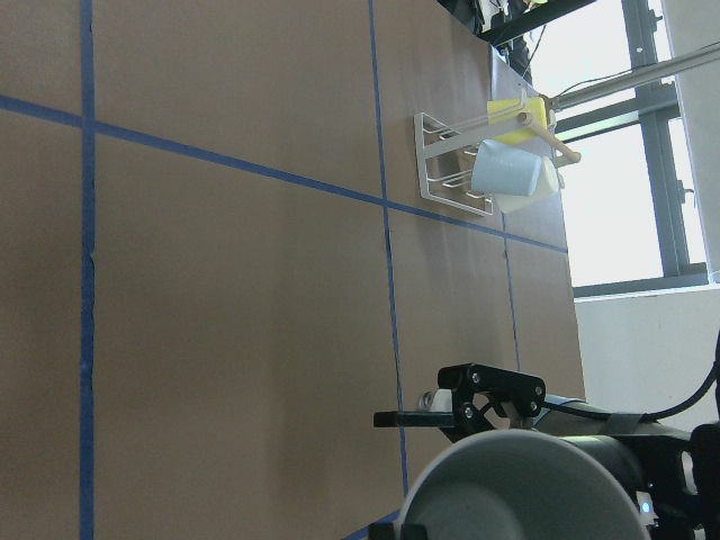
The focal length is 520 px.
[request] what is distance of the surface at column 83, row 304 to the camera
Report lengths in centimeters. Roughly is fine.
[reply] 38
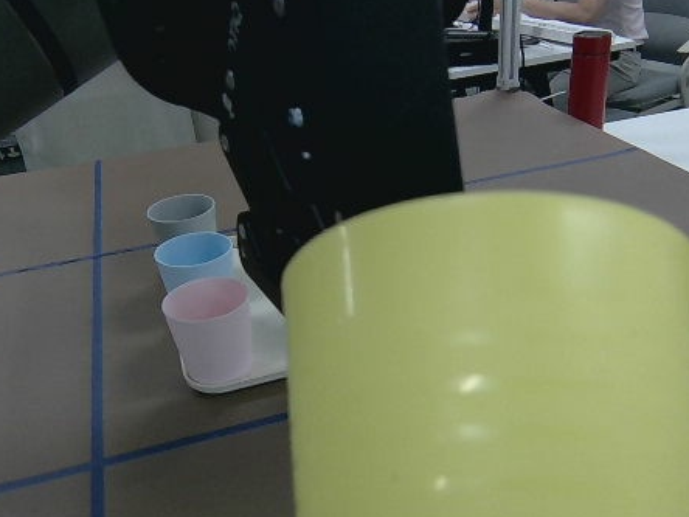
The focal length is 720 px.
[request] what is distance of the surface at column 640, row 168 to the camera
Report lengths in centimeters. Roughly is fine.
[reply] 103
